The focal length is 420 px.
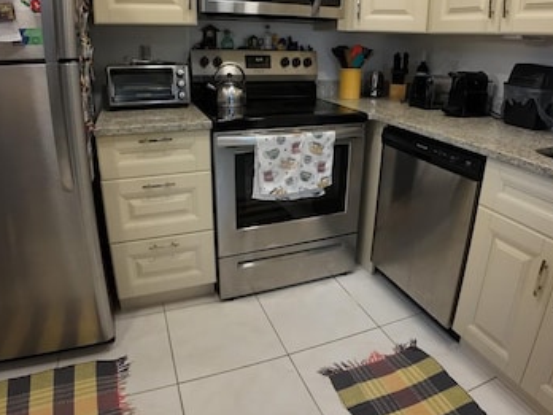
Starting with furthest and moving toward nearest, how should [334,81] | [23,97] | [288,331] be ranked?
1. [334,81]
2. [288,331]
3. [23,97]

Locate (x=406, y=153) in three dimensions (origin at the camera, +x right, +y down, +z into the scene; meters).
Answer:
(0.61, -0.26, 1.93)

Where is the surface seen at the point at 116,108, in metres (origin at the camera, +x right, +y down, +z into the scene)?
(-0.77, -0.49, 2.04)

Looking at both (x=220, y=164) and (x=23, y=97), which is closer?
(x=23, y=97)

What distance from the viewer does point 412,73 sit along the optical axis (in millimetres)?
2733

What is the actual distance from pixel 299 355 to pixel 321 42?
71.5 inches

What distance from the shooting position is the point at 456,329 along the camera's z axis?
1845mm

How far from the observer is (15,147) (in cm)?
144

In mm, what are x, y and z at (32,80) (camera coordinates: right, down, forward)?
(-791, -422, 1372)

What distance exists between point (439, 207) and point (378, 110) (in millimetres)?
647

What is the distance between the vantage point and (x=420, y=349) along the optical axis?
6.25 feet

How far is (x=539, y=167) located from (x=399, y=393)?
994 millimetres

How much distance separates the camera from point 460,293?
1799mm

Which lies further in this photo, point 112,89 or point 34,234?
point 112,89

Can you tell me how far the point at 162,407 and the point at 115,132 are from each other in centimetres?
107

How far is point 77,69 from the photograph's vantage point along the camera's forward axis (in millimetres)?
1408

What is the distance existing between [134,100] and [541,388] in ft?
6.81

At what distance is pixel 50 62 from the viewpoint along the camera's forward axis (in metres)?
1.36

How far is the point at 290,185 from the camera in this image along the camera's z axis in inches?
78.9

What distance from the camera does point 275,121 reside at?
6.25 feet

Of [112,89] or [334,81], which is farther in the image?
[334,81]

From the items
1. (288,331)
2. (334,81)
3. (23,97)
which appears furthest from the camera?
(334,81)

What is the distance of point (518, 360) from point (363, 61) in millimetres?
1787
